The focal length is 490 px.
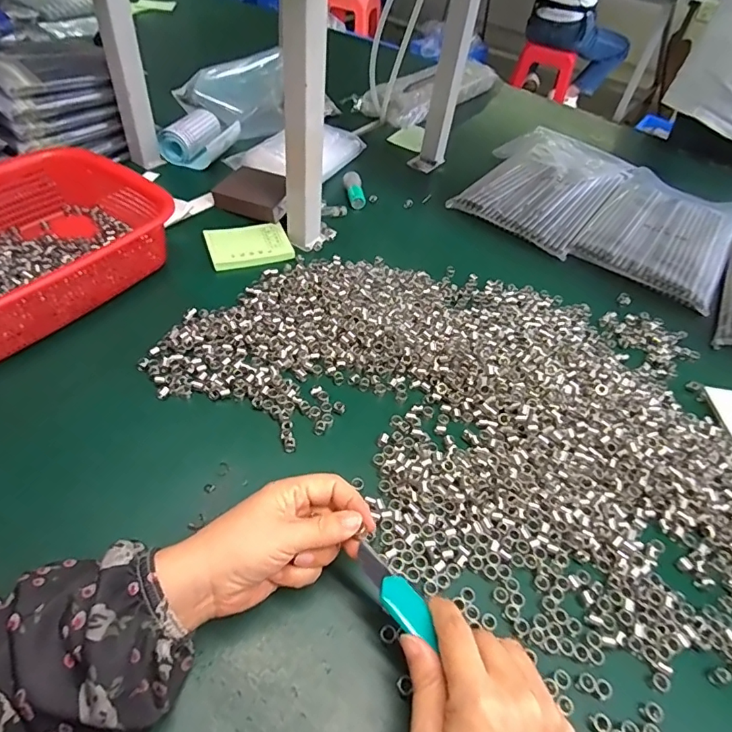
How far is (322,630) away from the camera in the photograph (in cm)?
32.5

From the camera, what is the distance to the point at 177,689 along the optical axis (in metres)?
0.294

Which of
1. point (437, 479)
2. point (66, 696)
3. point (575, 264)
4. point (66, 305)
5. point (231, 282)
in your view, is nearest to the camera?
point (66, 696)

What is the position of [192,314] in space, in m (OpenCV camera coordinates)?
(-0.179, -0.053, 0.507)

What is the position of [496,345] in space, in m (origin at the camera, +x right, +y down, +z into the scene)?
(0.137, -0.021, 0.517)

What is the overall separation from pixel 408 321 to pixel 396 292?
0.059m

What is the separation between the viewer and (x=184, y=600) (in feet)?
0.915

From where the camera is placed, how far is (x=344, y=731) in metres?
0.292

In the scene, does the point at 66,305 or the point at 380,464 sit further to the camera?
the point at 66,305

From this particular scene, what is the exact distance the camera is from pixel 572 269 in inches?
26.00

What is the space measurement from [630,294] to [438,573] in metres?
0.461

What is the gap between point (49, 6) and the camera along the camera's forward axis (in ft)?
4.042

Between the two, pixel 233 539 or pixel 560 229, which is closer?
pixel 233 539

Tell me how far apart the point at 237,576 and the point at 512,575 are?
19.9 cm

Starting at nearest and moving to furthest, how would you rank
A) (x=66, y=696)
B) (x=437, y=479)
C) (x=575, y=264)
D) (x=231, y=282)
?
(x=66, y=696), (x=437, y=479), (x=231, y=282), (x=575, y=264)

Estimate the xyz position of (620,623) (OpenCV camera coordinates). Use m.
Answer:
(0.178, 0.181, 0.344)

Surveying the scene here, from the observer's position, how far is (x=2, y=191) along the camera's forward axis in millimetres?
546

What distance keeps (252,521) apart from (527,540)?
8.36 inches

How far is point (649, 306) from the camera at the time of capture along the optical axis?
24.17 inches

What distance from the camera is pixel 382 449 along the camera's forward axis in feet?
1.388

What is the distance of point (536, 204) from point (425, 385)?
41.6 cm

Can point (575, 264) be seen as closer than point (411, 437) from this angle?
No

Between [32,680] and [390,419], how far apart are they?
0.976 feet
